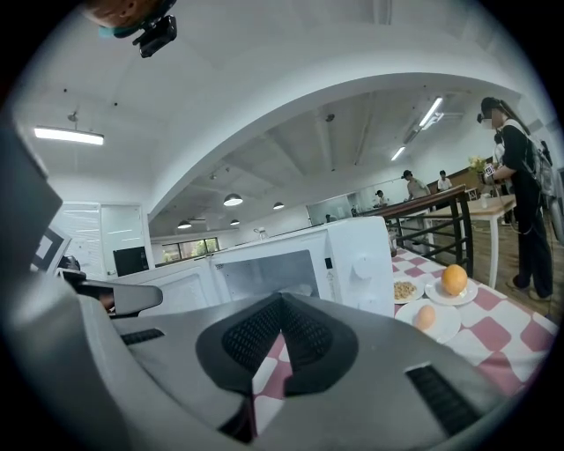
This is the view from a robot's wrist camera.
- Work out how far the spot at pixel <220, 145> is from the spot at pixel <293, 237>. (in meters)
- about 1.55 m
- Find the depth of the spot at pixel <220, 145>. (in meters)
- about 1.30 m
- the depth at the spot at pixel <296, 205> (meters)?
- about 4.48 m
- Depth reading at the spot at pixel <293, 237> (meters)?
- about 0.27 m
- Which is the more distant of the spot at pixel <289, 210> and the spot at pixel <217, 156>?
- the spot at pixel <289, 210>
